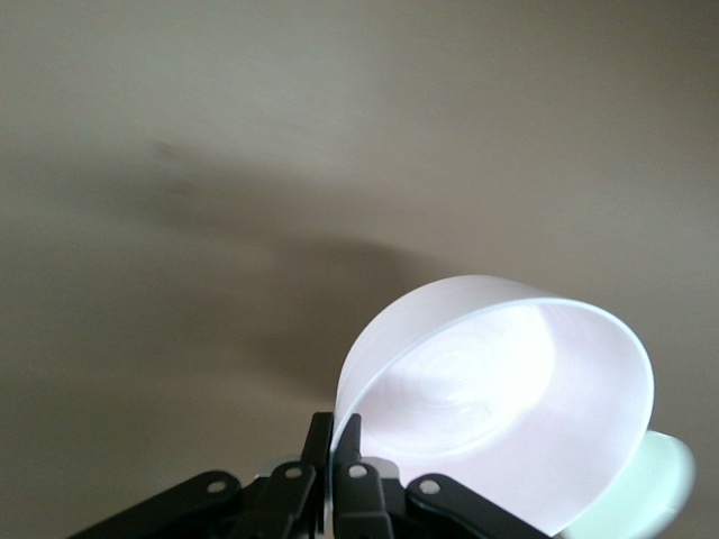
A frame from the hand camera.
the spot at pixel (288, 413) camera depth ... 31.6 cm
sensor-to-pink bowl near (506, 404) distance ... 19.0 cm
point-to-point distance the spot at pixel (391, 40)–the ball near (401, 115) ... not in frame
